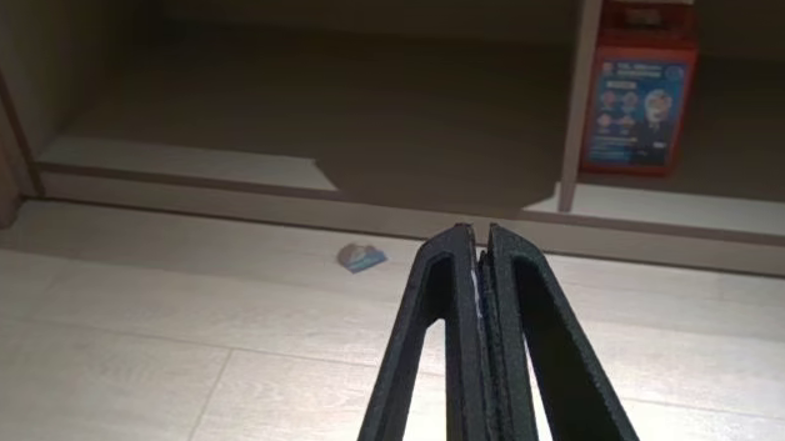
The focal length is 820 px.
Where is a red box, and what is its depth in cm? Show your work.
Pixel: (645, 60)
Endpoints: (628, 172), (653, 3)
Apparent size = sqrt((653 - 628)^2 + (172 - 3)^2) = 171 px
True size: about 23.1 cm
Depth = focal length * true size / apparent size = 820 * 23.1 / 171 = 110.8 cm
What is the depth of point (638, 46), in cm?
106.2
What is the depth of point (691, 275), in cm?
112.4
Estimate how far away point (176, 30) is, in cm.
150.5
